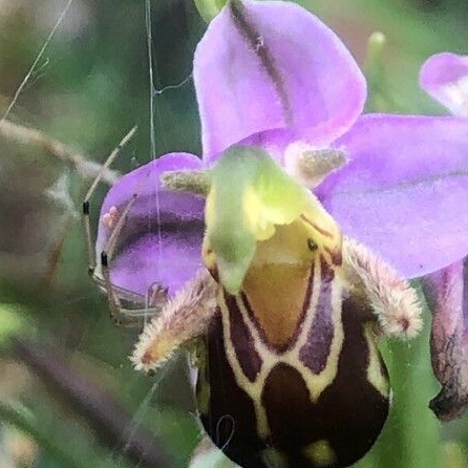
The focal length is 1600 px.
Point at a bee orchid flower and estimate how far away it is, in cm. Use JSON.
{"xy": [297, 238], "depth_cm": 9.1}
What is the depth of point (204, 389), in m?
0.096
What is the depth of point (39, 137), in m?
0.098
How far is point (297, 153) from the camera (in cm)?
9.2
